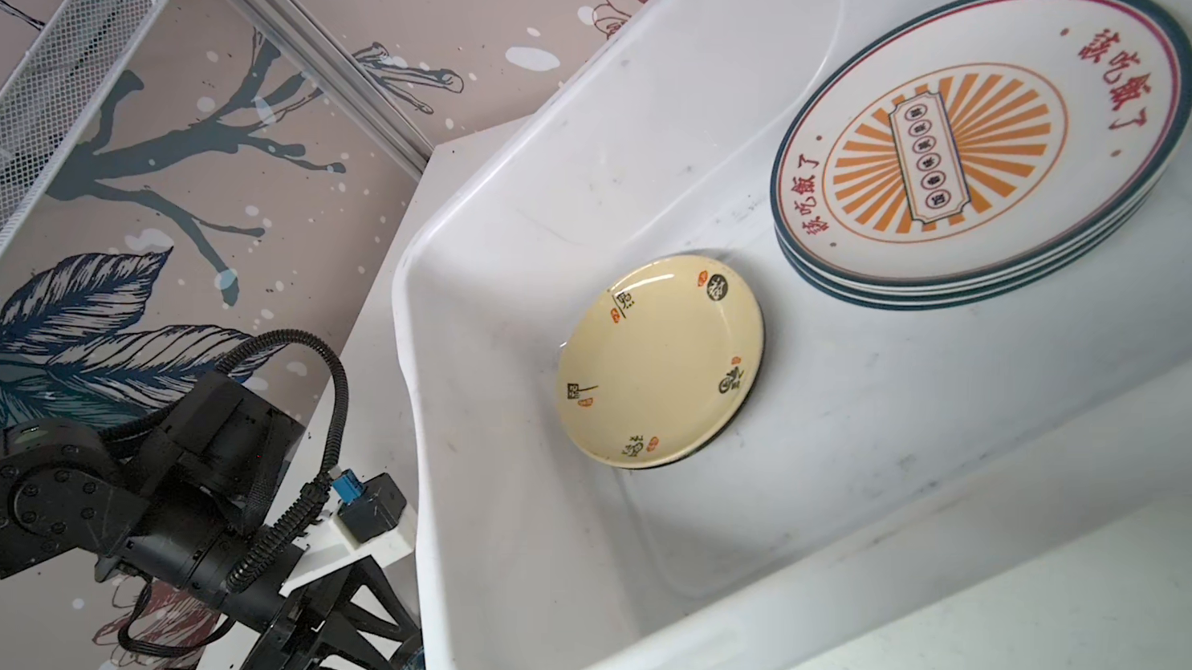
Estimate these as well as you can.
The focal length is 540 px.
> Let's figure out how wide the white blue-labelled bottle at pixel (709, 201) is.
White blue-labelled bottle not visible.
> Locate the bin with one point.
(534, 273)
> Locate a sunburst plate and estimate the distance from the camera (meters).
(983, 138), 0.291 m
> Where in the image do you see a cream plate, and how far from the camera (in meters)?
(658, 361), 0.384 m
